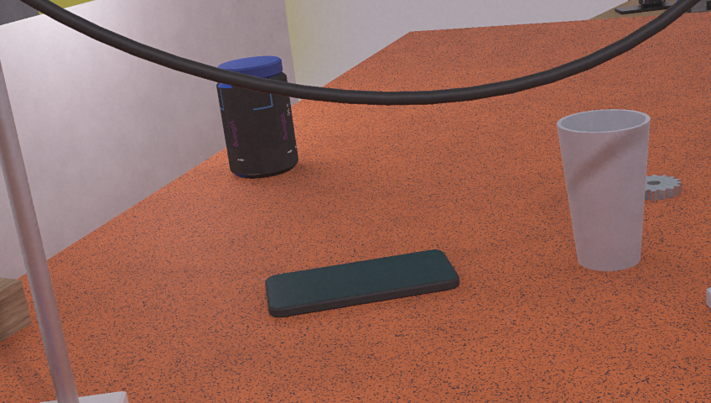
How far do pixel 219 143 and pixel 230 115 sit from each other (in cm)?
72.3

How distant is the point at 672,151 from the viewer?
39.97 inches

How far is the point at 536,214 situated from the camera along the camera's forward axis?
0.89 metres

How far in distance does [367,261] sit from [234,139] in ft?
1.12

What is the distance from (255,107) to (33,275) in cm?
53.3

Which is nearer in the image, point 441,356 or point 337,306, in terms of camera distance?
point 441,356

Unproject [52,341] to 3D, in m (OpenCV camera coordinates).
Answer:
(-0.176, 0.081, 0.576)

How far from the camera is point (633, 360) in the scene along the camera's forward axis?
2.017 ft

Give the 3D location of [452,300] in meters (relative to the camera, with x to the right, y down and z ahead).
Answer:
(0.071, 0.073, 0.731)

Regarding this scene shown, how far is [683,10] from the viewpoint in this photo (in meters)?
0.54

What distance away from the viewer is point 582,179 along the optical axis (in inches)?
28.65

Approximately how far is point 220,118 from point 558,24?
651 millimetres

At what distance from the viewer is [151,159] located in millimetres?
1586

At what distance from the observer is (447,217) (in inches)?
35.63

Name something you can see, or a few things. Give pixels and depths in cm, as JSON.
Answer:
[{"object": "jar", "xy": [257, 122], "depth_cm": 107.7}, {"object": "gear", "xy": [661, 187], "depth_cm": 88.6}]

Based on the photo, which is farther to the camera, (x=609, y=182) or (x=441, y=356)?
(x=609, y=182)

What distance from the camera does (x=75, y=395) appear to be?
0.59 m

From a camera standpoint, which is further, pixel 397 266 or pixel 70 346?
pixel 397 266
